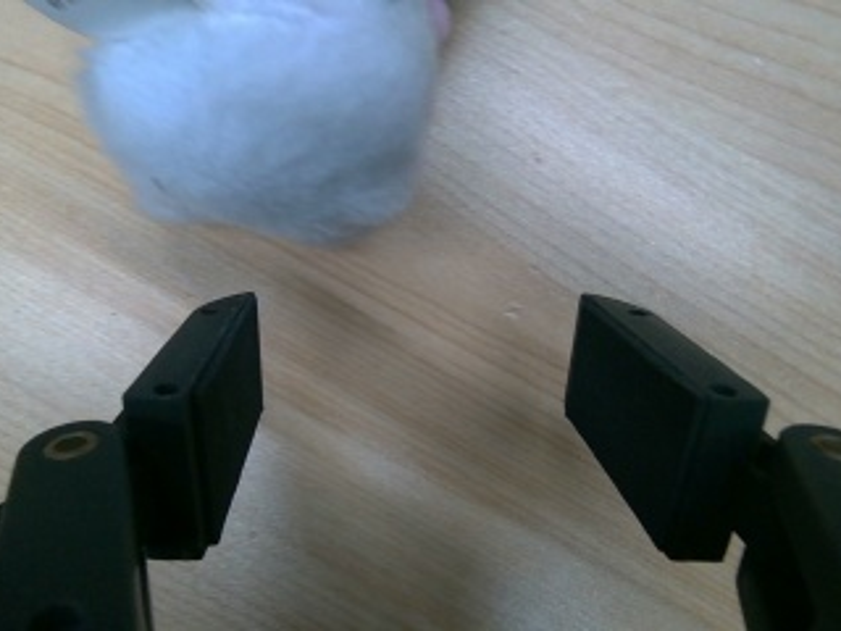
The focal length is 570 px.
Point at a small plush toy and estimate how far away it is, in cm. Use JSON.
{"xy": [256, 98], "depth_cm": 7.0}
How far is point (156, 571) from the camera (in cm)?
12.1
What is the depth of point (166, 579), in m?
0.121
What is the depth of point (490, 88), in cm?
11.9
